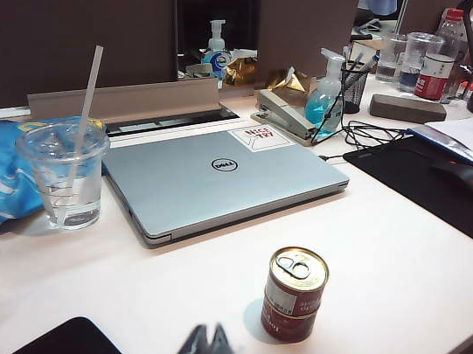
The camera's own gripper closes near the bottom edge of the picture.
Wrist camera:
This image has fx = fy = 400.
Along the tool's pointing axis, how far past the tip is the gold lid?
215 mm
Exercise: find the lateral displacement from the fingertips to the gold lid.
right 53 mm
